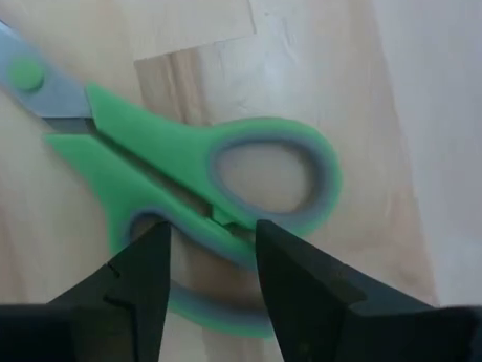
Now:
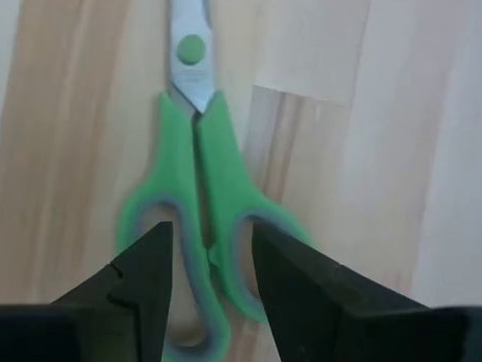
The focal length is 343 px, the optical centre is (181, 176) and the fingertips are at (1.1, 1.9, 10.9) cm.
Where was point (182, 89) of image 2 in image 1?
[54, 115]
